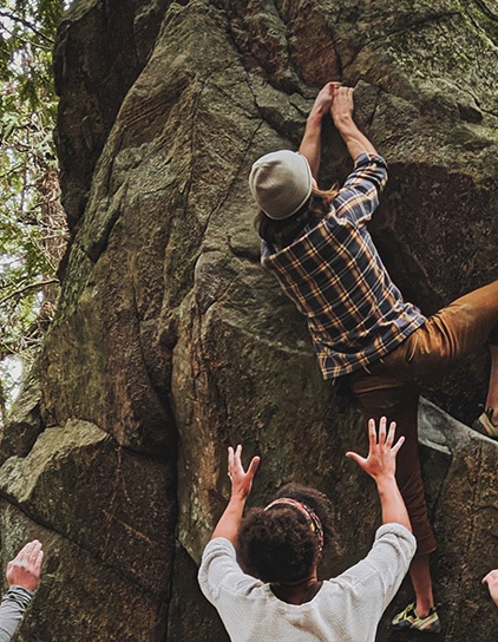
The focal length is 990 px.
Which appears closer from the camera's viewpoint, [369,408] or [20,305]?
[369,408]

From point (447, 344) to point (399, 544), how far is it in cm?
136

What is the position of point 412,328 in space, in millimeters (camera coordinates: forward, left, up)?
(5402, -898, -43)

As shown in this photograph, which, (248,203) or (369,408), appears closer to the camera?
(369,408)

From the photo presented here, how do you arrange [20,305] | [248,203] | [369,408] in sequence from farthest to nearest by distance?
[20,305] > [248,203] > [369,408]

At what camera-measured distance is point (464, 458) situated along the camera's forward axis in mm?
5736

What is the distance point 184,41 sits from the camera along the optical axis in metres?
7.04

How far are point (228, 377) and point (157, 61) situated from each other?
248cm

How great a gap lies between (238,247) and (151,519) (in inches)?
77.1

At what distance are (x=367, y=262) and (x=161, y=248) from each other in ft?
6.20

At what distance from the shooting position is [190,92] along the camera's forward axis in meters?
6.88

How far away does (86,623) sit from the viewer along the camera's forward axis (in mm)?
6680

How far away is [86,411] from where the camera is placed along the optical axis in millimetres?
7171

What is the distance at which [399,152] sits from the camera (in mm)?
6090

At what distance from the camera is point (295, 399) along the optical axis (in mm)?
6027

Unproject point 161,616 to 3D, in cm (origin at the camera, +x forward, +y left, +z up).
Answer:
(661, 59, -199)

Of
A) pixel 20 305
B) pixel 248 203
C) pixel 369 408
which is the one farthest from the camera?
pixel 20 305

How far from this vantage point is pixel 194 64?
6.90 m

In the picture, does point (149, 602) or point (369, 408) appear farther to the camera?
point (149, 602)

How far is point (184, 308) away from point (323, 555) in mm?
1819

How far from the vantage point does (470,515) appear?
225 inches

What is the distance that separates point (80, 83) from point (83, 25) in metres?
0.50

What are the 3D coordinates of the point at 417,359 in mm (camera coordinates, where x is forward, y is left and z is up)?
(5336, -914, -209)
